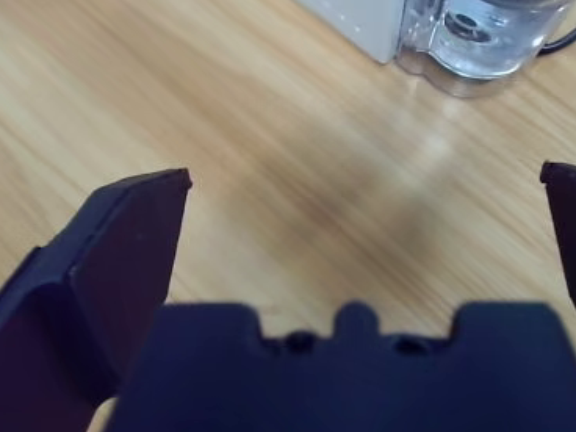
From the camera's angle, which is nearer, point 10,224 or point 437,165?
point 437,165

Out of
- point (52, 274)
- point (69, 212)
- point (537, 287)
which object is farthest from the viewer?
point (69, 212)

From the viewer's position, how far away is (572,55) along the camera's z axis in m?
0.262

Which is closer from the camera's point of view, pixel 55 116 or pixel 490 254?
pixel 490 254

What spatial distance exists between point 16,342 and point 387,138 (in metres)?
0.224

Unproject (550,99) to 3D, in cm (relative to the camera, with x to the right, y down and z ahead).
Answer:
(15.7, -7.0, 25.8)

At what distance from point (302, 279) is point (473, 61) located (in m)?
0.148

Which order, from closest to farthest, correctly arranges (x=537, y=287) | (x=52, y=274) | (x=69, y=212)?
(x=52, y=274)
(x=537, y=287)
(x=69, y=212)

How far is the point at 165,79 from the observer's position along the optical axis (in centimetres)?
28.9

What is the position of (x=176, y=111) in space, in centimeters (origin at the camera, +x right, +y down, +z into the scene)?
(-6.5, -6.2, 28.4)

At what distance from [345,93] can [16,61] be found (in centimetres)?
20.1

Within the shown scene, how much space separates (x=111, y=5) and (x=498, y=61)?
0.781ft

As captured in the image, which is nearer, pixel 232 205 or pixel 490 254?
pixel 490 254

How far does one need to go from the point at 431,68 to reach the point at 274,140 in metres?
0.100

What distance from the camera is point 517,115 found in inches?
10.18

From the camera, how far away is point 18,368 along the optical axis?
0.244 ft

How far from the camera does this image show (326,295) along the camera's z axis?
0.253m

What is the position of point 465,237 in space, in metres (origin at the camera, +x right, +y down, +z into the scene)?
(0.098, 0.012, 0.249)

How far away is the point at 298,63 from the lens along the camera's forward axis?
0.925 feet

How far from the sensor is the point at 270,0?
293 mm

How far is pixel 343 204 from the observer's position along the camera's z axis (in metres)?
0.261

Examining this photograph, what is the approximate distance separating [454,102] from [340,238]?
0.107 m

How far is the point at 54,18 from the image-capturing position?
0.307 metres
